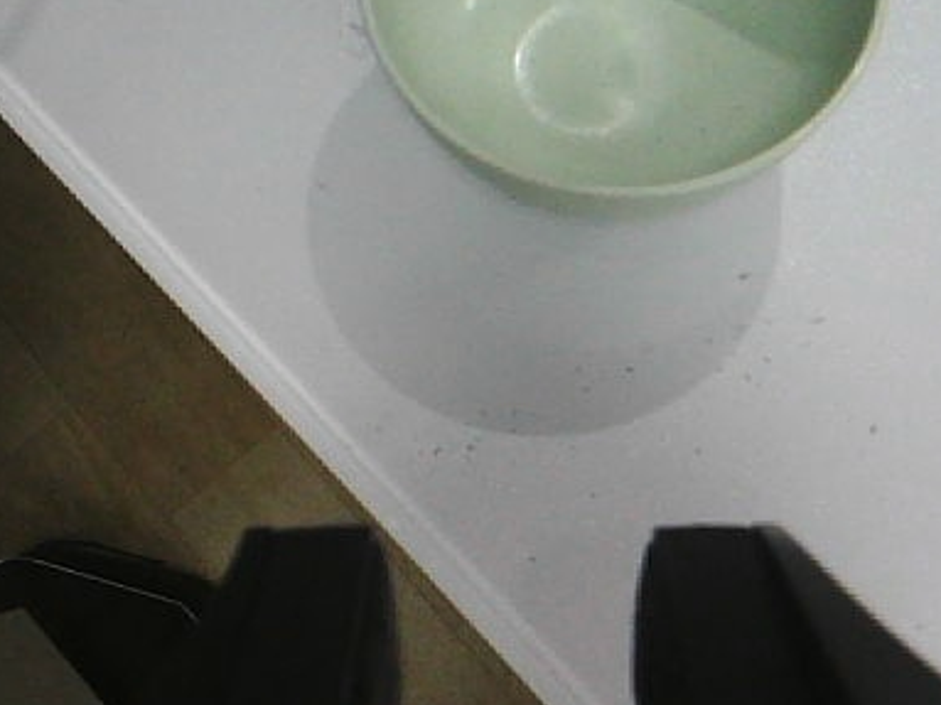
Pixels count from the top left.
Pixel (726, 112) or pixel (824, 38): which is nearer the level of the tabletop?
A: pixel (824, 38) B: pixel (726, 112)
B
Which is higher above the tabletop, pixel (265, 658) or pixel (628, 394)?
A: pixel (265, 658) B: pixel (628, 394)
A
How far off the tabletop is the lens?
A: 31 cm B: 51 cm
A
